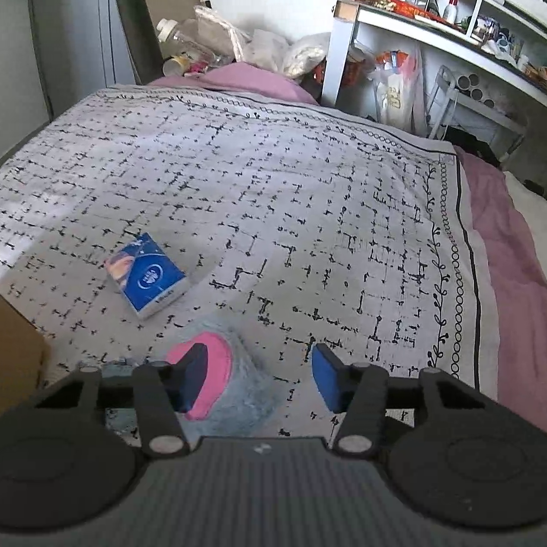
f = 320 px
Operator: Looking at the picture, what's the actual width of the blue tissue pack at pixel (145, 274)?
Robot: Approx. 2.0 inches
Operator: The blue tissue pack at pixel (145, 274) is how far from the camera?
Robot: Approx. 10.4 inches
